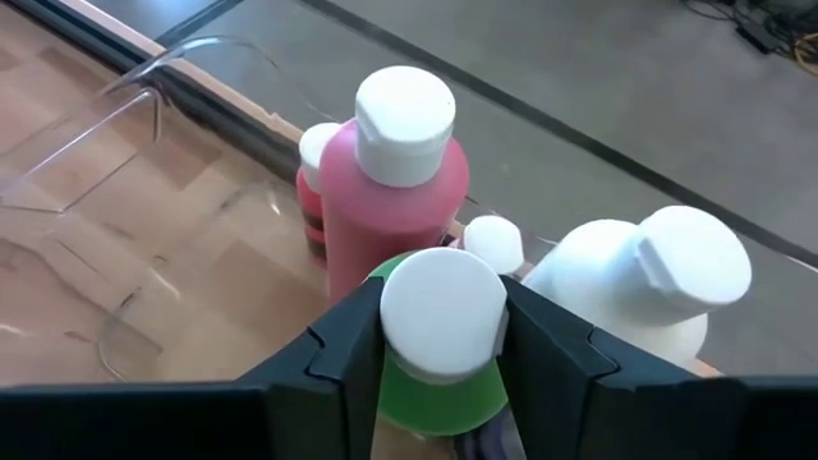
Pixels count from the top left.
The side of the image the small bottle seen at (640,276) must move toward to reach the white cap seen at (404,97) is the left.
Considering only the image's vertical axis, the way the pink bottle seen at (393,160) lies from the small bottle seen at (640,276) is up.
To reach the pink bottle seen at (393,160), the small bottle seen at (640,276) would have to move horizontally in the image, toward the left.
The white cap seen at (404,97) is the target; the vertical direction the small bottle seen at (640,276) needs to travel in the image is up.
